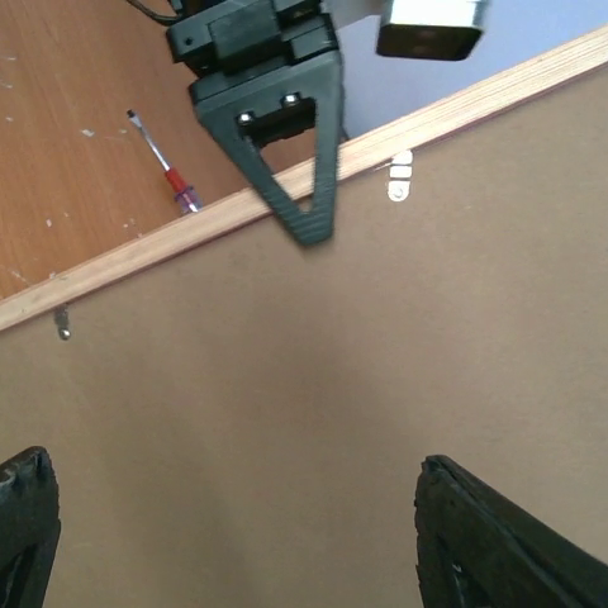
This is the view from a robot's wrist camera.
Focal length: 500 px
Between the screwdriver at (186, 196) and the small metal clip at (60, 316), my fingertips are closest to the small metal clip.
